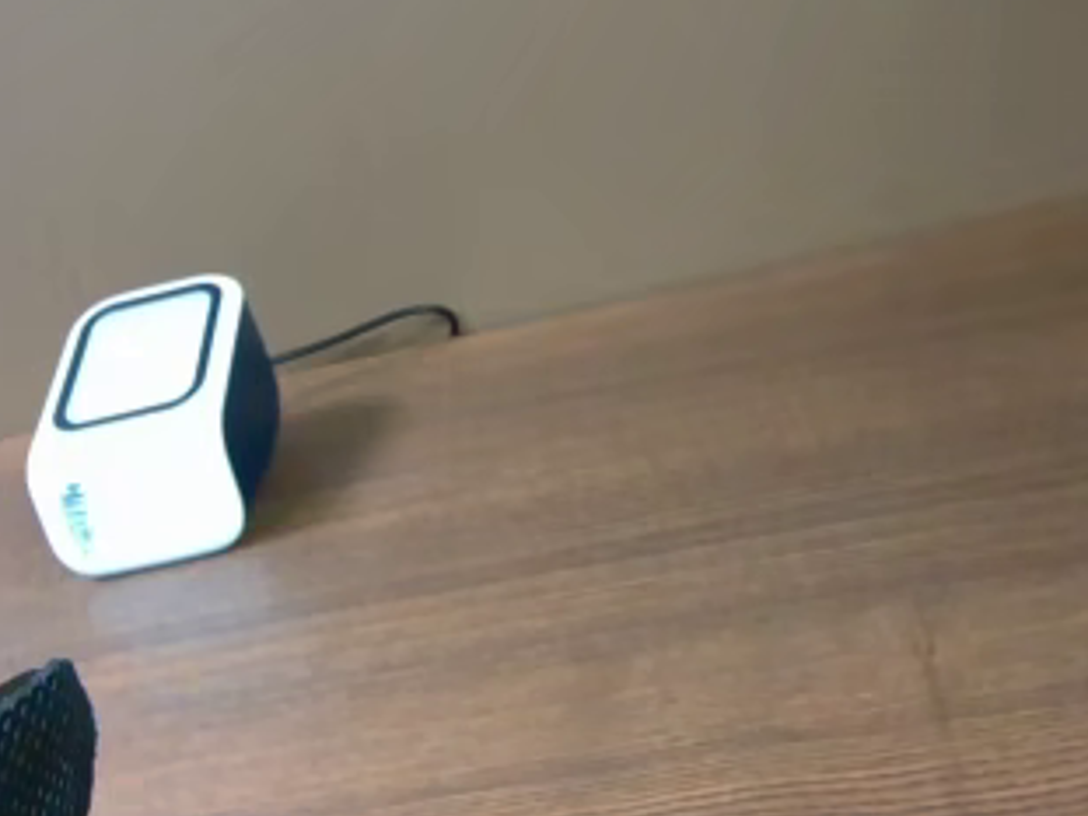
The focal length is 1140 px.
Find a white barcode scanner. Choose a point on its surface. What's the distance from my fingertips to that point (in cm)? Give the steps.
Where the fingertips would meet: at (634, 728), depth ≈ 9.5 cm
White barcode scanner: at (162, 415), depth ≈ 48.6 cm
Ahead = object depth − fingertip depth = 48.6 − 9.5 = 39.1 cm
Right of the fingertips ≈ -20.3 cm
Down from the fingertips ≈ 1.0 cm
Straight-line distance = √(ahead² + right² + down²) = √(39.1² + (-20.3)² + 1.0²) = 44.1 cm
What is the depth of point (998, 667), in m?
0.34
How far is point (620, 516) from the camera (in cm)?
45.1
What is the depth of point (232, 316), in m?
0.53
